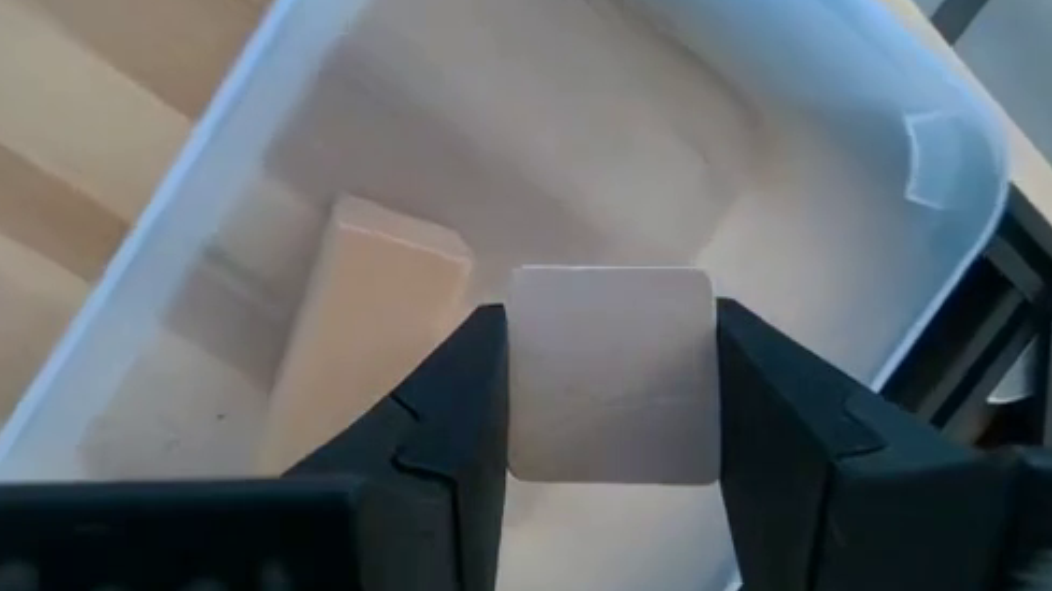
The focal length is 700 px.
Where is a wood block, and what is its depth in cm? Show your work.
Location: (609, 323)
Edge pixels: (614, 269), (614, 482)
Apparent size = 482 − 269 = 213 px
Physical size ≈ 2.7 cm
Depth = focal length × physical size / apparent size = 700 × 2.7 / 213 = 8.9 cm
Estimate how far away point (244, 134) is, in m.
0.160
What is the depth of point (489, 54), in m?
0.170
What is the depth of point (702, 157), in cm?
19.0
